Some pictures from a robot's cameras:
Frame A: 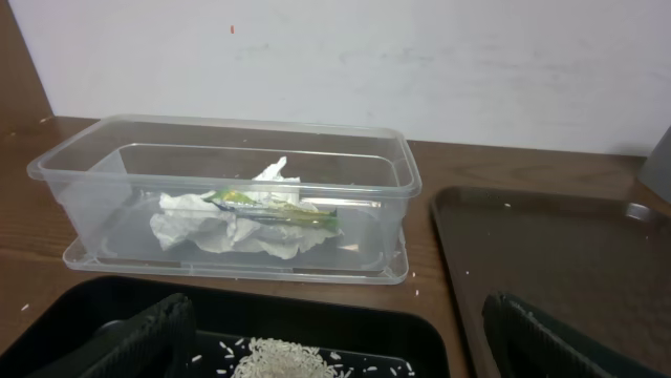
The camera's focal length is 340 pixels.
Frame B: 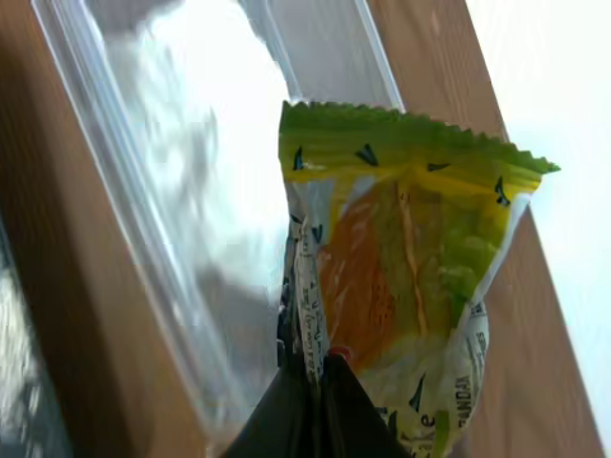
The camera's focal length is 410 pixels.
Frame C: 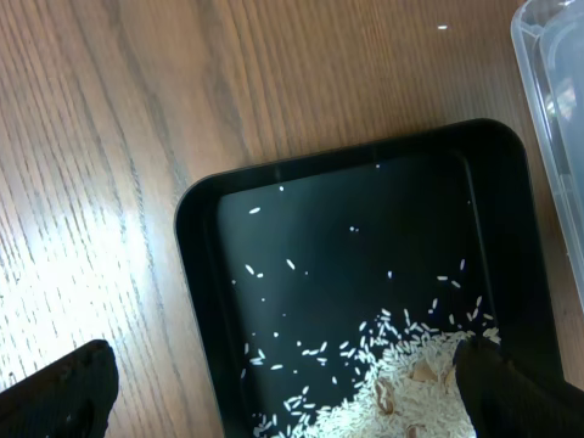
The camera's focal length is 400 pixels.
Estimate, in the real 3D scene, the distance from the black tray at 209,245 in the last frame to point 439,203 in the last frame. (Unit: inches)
5.6
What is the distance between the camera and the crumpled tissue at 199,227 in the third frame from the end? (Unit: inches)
11.7
